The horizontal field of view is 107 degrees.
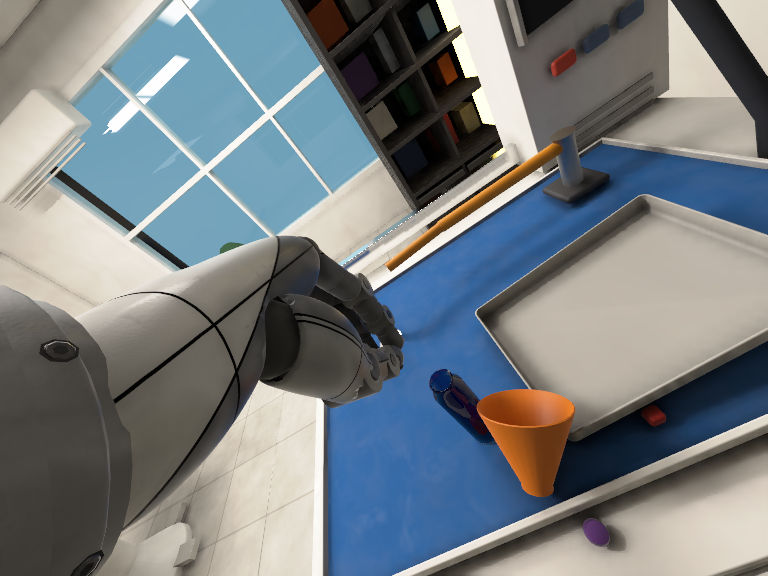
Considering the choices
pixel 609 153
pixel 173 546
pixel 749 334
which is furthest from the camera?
pixel 173 546

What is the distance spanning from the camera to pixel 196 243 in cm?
342.5

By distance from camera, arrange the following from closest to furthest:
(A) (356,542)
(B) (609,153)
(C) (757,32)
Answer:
(A) (356,542) → (B) (609,153) → (C) (757,32)

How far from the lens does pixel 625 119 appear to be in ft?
2.253

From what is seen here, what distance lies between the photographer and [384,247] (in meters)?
0.867

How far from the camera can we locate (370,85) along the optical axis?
2136 millimetres

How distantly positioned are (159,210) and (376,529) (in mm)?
3490

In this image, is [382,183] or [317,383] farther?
[382,183]

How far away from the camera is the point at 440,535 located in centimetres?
34.8

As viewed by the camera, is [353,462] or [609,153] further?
[609,153]

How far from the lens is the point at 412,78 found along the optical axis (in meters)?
2.021

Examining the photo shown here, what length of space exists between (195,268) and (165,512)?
3043mm

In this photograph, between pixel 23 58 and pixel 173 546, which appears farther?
pixel 23 58

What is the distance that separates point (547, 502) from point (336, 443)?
343 millimetres

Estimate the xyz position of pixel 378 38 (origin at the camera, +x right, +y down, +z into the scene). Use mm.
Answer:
(-38, -1736, 1998)

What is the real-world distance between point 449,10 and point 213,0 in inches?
78.37

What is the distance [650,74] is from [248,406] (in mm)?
2891

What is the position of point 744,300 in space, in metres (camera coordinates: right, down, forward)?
(0.390, 0.014, 0.311)

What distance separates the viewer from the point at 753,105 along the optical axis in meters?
0.409

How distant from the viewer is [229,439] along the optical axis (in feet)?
7.419

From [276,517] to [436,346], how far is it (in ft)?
5.451

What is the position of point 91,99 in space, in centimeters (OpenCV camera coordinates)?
(-263.0, -169.5, 258.2)

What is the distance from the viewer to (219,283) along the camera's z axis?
0.073 m
